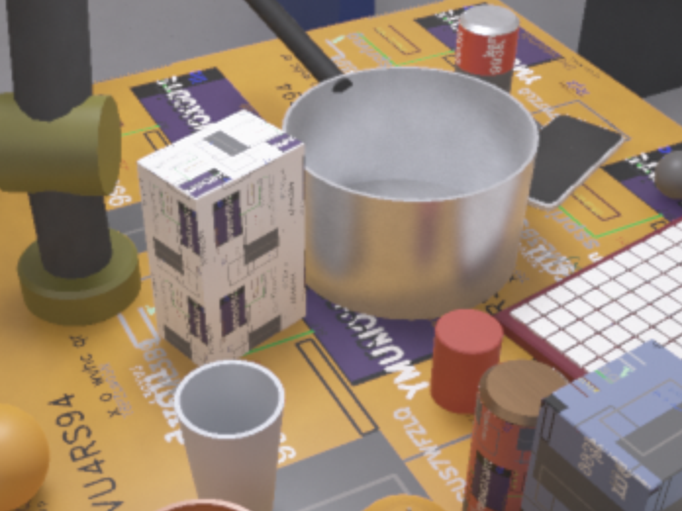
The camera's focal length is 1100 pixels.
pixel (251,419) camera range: 0.693 m
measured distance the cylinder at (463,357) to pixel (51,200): 0.319 m
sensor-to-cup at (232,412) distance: 0.692 m
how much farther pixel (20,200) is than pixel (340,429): 0.216 m
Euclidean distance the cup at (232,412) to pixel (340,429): 0.109 m
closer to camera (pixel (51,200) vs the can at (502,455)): the can at (502,455)
